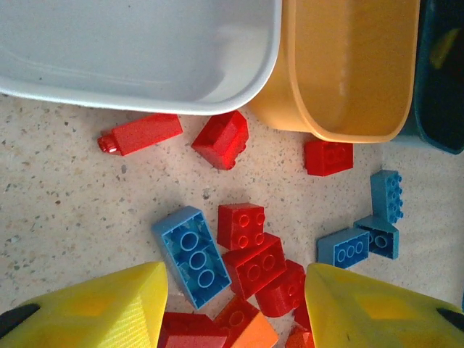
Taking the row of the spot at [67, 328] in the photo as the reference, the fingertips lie above it.
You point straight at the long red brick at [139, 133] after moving 5.3 cm left and 2.3 cm up.
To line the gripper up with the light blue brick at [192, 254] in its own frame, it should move 2.9 cm left and 6.0 cm down.
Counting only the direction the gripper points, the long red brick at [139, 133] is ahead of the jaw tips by 7.8 cm.
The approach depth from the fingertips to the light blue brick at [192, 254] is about 7.5 cm.
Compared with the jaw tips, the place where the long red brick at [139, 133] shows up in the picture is higher.
